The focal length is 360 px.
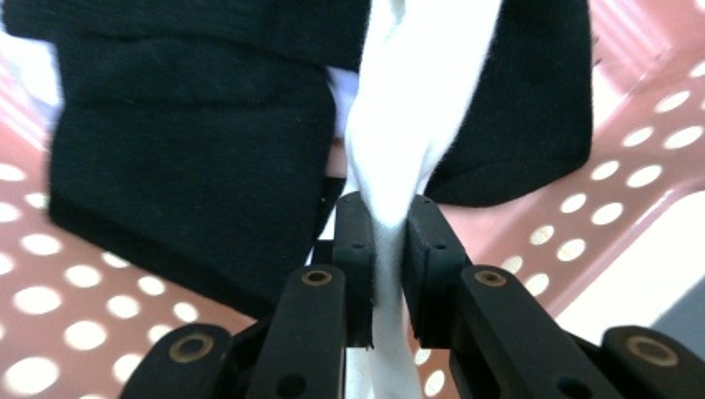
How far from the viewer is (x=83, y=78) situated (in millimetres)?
108

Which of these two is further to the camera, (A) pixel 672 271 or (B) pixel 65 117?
(A) pixel 672 271

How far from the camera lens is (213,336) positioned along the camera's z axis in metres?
0.056

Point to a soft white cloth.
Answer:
(408,125)

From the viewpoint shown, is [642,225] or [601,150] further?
[601,150]

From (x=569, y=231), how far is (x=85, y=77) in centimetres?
15.8

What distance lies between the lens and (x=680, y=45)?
0.416ft

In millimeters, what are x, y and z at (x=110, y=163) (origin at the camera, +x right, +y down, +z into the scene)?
(-73, -11, 108)

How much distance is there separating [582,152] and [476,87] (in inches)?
1.82

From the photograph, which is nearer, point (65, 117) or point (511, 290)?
point (511, 290)

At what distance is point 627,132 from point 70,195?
183mm

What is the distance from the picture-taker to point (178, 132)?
0.364 feet

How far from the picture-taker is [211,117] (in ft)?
0.370

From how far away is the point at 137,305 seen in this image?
11.4 centimetres

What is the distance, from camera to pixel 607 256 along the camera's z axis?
0.326 feet

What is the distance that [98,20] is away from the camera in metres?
0.113

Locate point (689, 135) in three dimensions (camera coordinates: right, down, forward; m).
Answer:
(0.097, -0.018, 0.103)
